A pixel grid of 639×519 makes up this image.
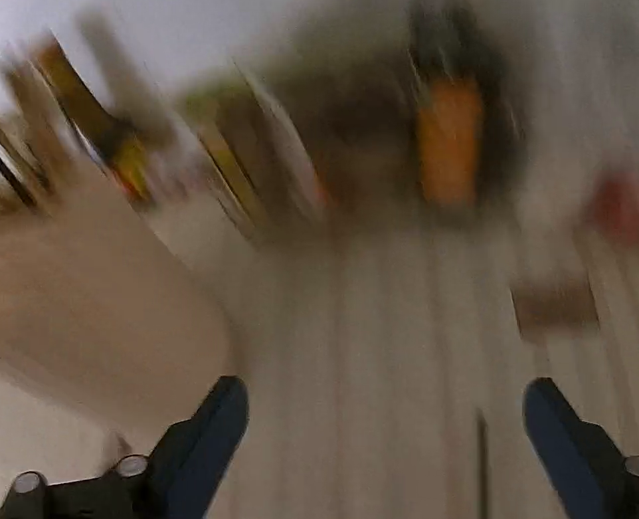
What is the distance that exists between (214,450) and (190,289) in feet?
0.727

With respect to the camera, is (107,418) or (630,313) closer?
(107,418)

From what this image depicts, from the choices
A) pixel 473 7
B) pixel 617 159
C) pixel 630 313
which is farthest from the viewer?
pixel 630 313

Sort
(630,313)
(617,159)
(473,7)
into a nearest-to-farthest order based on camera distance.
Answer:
(473,7)
(617,159)
(630,313)

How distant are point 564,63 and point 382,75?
17.6 cm

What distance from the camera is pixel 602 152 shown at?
233mm

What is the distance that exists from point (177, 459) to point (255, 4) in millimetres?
363

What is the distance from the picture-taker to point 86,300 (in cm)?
18.6

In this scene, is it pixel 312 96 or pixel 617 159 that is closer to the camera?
pixel 617 159

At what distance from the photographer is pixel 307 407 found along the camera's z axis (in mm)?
300

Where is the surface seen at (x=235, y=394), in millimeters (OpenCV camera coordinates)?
(-23, 35, 102)

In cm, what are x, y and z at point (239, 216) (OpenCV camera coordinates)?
(-7.2, -3.8, 36.1)

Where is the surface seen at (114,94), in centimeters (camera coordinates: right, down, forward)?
(-24.2, -18.8, 40.3)

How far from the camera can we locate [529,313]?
11.64 inches

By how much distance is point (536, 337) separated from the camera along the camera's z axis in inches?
11.19

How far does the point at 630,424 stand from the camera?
22.7 cm

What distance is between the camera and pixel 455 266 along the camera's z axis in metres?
0.333

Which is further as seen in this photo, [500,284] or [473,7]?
[500,284]

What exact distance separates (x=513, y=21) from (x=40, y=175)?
0.965 ft

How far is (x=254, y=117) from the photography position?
0.314m

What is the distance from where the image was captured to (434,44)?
0.753 ft

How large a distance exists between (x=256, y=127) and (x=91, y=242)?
172 millimetres

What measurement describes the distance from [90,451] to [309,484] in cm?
22.2
